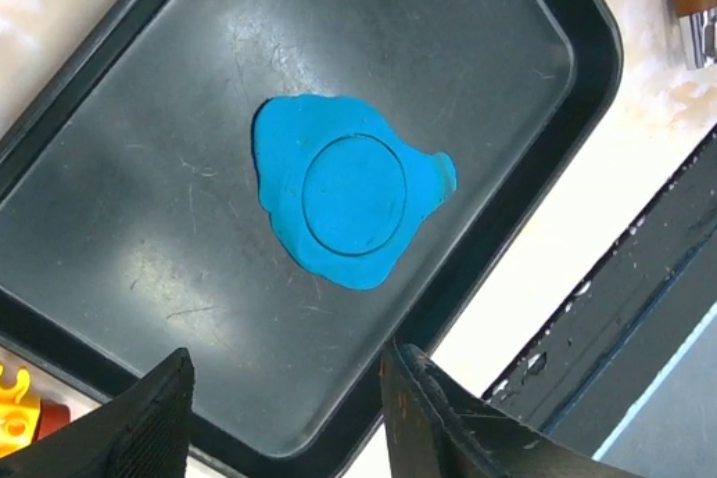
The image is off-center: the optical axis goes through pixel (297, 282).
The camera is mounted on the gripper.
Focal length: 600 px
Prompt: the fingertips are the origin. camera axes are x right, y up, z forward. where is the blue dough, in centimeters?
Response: (3.1, 7.0, 17.7)

